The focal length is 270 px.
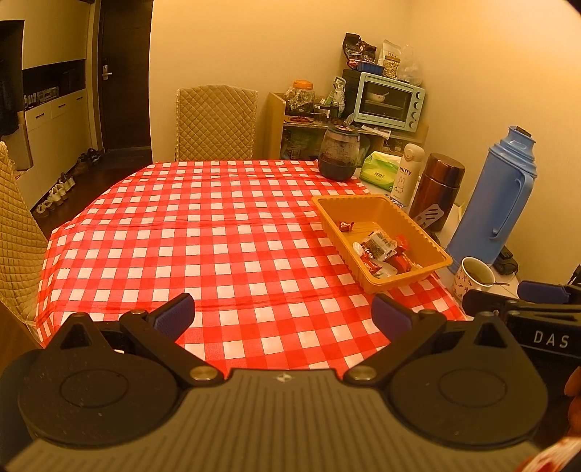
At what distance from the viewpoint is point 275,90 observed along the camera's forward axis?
1.446 metres

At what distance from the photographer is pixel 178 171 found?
0.773 meters

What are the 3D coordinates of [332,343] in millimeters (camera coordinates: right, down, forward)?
(72, 167, 365)

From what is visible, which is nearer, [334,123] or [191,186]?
[191,186]

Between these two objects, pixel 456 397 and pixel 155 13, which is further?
pixel 155 13

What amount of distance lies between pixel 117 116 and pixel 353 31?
2.714 metres

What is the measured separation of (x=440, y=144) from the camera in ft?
4.226

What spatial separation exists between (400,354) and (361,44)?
1.778 metres

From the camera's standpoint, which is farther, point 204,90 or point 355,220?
point 204,90

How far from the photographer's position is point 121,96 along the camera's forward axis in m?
2.452

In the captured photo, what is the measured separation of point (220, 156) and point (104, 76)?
238.1 centimetres

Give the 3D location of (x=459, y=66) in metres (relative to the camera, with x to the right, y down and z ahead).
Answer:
(0.924, -0.849, 1.005)

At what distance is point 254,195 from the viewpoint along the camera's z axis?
0.693 meters

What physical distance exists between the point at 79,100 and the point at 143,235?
110.41 inches

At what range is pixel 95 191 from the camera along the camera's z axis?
2.029 meters

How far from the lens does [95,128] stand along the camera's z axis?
2.463 meters

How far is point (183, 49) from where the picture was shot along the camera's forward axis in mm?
1206

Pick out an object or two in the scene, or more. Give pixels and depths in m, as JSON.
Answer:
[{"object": "worktop", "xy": [218, 232], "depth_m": 0.549}, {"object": "snacks", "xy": [381, 251], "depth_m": 0.502}, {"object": "orange tray", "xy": [441, 254], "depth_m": 0.471}]
